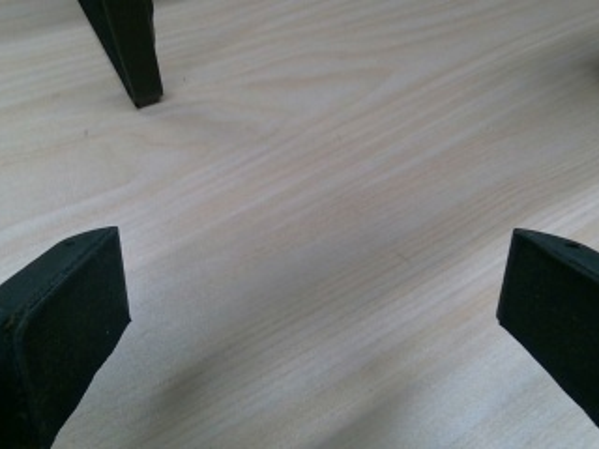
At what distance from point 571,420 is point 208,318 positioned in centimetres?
11.0

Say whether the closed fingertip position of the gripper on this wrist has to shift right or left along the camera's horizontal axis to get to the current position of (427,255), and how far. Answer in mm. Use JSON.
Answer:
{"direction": "right", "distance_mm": 42}

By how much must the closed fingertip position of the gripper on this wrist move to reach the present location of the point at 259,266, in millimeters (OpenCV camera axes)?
(-17, 7, 22)

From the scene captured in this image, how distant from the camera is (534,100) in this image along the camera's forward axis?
19.6cm

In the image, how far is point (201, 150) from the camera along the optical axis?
15.9 cm

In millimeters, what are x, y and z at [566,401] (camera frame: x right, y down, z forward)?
(78, 52, 123)

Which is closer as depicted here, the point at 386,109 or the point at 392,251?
the point at 392,251

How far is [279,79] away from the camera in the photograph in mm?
185

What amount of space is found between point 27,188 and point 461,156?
16.9 centimetres

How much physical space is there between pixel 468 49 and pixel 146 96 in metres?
0.161

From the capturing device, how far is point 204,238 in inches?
5.46

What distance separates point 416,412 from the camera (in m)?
0.117

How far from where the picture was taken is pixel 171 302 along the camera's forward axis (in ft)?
0.412

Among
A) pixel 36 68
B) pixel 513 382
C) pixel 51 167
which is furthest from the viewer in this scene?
pixel 36 68

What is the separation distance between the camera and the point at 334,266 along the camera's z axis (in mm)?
139

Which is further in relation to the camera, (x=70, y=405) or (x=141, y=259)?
(x=141, y=259)

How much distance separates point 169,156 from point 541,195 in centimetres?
14.7

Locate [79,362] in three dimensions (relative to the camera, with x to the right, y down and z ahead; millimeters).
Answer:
(-37, 23, 66)

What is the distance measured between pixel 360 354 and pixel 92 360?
0.078 meters

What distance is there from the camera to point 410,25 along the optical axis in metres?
0.218

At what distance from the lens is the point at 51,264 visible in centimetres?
6.6

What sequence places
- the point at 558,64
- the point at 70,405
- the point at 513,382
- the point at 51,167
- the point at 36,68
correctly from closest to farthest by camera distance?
1. the point at 70,405
2. the point at 513,382
3. the point at 51,167
4. the point at 36,68
5. the point at 558,64

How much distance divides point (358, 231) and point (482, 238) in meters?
0.046

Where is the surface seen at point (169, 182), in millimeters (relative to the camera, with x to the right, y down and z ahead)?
(-49, -16, 149)

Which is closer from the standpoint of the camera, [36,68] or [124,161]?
[124,161]

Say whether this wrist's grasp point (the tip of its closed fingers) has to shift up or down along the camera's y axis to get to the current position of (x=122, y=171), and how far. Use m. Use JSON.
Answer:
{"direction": "up", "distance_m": 0.028}

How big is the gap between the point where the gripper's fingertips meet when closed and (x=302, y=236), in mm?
30
